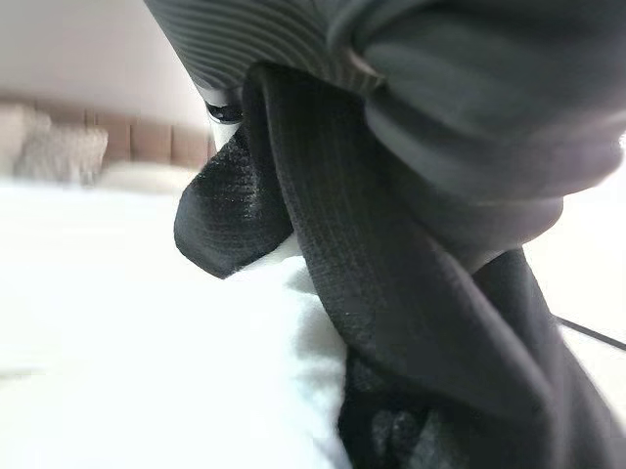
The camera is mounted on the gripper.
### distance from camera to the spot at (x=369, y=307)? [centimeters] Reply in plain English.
6.9 centimetres, roughly.

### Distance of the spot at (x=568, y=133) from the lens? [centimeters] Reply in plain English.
The depth is 5.2 centimetres.

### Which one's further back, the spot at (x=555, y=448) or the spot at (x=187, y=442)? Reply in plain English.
Probably the spot at (x=187, y=442).

